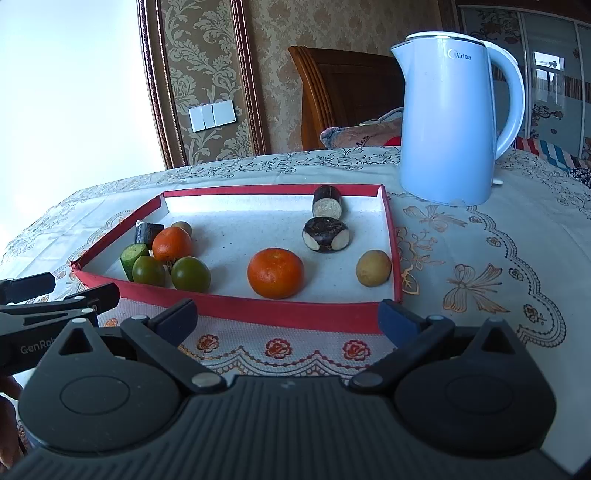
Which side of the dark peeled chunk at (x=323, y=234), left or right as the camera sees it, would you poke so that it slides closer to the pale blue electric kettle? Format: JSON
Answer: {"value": "left"}
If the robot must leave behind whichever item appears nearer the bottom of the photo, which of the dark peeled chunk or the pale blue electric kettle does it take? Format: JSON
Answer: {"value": "the pale blue electric kettle"}
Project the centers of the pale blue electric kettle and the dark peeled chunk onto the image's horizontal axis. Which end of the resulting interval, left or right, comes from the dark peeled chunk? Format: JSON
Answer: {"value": "left"}
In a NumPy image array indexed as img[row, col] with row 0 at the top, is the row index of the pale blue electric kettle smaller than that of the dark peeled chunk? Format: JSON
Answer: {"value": "yes"}
